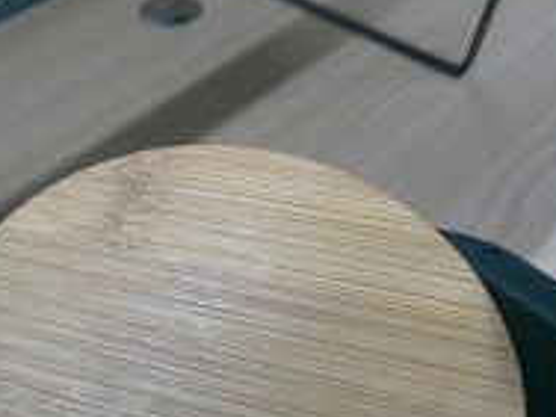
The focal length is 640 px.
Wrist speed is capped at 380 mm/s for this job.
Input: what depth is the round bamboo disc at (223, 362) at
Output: 7.6 centimeters
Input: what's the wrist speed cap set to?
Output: The wrist speed is capped at 380 mm/s.
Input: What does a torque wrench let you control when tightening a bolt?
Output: How much torque is applied.
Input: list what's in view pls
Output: A round striped-grain wooden piece, a dark green object, a thin black bent rod, a round dark spot and a pale wood-grain surface.
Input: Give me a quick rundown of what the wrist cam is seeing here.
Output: A round, light wooden piece with fine parallel grain fills the lower part of the view, with something dark green showing past its right edge. Behind it is a blurry pale wood-grain surface with a dark strip, a round dark spot and a thin black bent rod or wire.
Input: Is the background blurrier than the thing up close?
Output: Yes, it's blurrier.
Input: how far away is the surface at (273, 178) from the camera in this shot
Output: 9.4 centimeters
